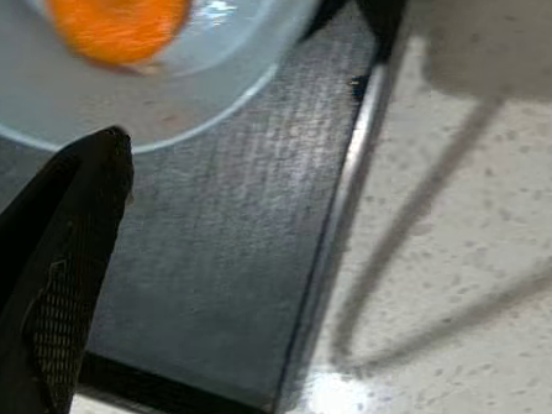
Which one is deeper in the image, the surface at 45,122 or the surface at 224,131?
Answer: the surface at 224,131
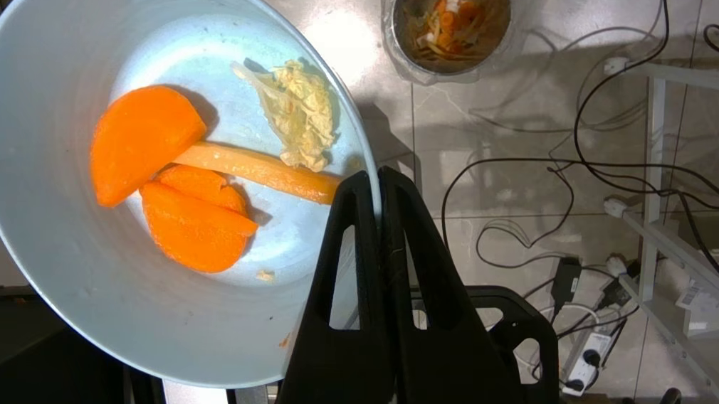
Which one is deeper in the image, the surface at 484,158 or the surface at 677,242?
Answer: the surface at 484,158
